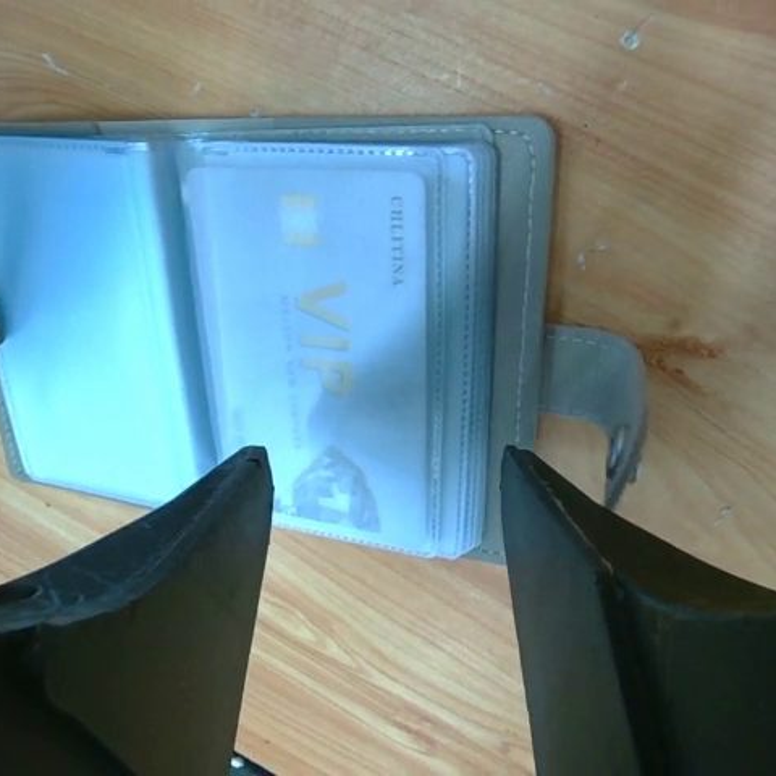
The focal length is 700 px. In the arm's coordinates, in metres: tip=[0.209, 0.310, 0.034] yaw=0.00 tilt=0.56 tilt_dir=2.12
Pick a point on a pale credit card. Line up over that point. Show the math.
Pale credit card: pixel (328, 340)
Going straight down, the gripper lands at: (377, 439)
Error right in the picture: about -0.011 m
Error up in the picture: about 0.023 m
Picture right, in the arm's axes = (cos(yaw), sin(yaw)) = (cos(0.00), sin(0.00)) = (1.000, 0.000)
Picture up, in the arm's axes = (-sin(yaw), cos(yaw)) = (0.000, 1.000)
Move = error right * picture right + error up * picture up = -0.011 * (1.000, 0.000) + 0.023 * (0.000, 1.000) = (-0.011, 0.023) m
Target = tip + move = (0.209, 0.310) + (-0.011, 0.023) = (0.198, 0.333) m
Distance to move = sqrt((-0.011)^2 + 0.023^2) = 0.025 m
Lined up already (within 0.02 m)? 0.025 >= 0.02, so no
